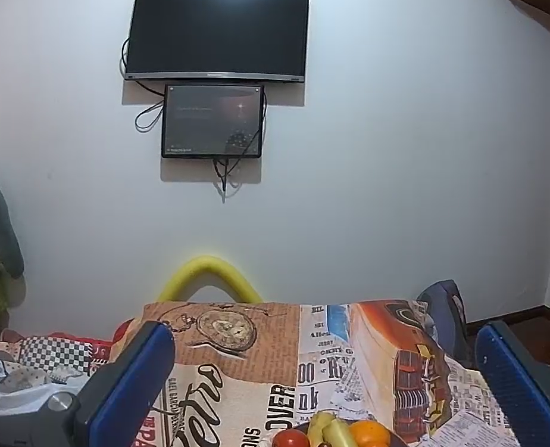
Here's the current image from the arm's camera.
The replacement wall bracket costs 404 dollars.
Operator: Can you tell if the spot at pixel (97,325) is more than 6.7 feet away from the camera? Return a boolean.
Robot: False
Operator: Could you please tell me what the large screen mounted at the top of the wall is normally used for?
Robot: It is normally used for watching videos or viewing other displayed content.
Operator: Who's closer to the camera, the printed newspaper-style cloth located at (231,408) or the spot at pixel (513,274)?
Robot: printed newspaper-style cloth located at (231,408)
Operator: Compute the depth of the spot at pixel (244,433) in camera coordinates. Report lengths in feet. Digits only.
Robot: 1.6
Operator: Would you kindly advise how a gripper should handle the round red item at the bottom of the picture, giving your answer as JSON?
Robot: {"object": "round red item", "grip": "gentle, around its sides", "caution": "avoid squeezing hard, as it may bruise"}
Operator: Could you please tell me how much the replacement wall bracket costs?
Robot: The replacement wall bracket costs 404 dollars.
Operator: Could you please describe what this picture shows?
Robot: Two dark screens hang on a pale wall above a surface covered with a newspaper-style printed cloth, with some fruit at the bottom edge and a yellow curved tube behind the cloth.
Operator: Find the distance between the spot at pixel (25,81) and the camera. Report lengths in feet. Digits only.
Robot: 4.1
